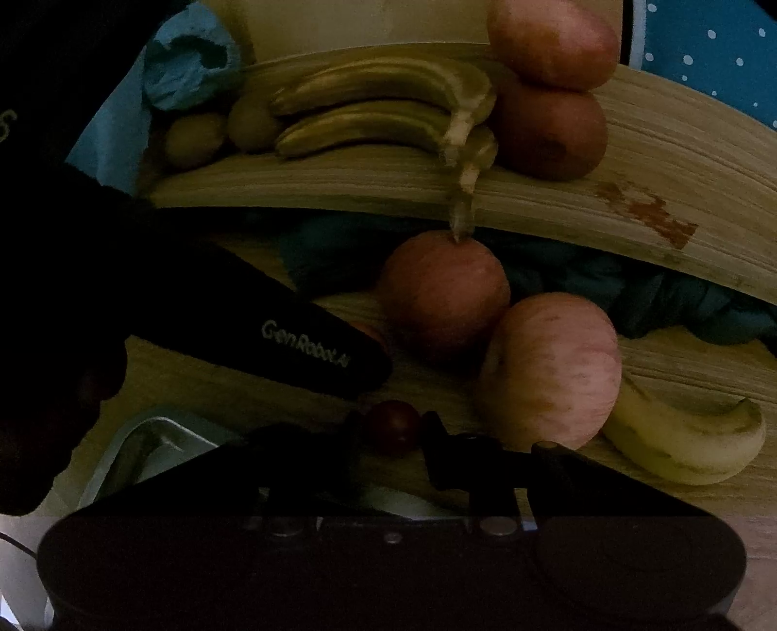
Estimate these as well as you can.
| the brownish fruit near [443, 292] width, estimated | 0.054 m. |
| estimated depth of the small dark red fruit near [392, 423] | 0.148 m. |
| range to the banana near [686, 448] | 0.114 m. |
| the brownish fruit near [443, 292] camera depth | 0.146 m. |
